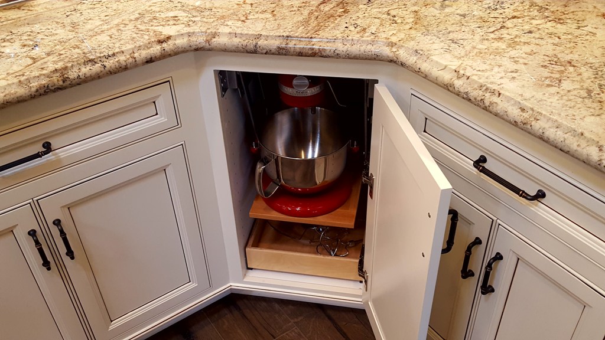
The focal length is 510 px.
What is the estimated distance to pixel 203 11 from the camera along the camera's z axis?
1147 millimetres

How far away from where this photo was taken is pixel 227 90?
1.23 meters

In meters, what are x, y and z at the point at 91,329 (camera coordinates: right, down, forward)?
(-0.52, 0.39, 1.24)

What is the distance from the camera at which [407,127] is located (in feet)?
2.89

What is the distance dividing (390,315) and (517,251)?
0.35 m

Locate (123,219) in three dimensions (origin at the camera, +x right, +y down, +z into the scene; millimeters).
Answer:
(-414, 116, 1176)

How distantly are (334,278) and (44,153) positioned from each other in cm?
84

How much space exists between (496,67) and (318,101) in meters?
0.57

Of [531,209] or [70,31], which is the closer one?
[531,209]

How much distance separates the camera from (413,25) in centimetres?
105

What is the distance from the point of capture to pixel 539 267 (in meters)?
0.88

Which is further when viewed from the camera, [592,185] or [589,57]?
[589,57]

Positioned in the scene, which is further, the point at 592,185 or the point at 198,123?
the point at 198,123

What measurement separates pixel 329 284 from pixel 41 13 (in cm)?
101

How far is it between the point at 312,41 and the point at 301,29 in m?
0.06

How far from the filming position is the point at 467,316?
1.10 metres

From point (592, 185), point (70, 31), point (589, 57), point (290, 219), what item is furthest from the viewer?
point (290, 219)

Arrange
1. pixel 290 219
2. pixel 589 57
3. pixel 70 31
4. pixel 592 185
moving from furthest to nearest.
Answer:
1. pixel 290 219
2. pixel 70 31
3. pixel 589 57
4. pixel 592 185

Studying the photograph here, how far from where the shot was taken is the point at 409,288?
38.1 inches

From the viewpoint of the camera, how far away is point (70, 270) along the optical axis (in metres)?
1.14

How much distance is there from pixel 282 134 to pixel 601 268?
3.08 ft

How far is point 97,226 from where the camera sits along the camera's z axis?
44.9 inches

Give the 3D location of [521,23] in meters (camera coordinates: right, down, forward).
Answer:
(0.45, -0.30, 1.04)
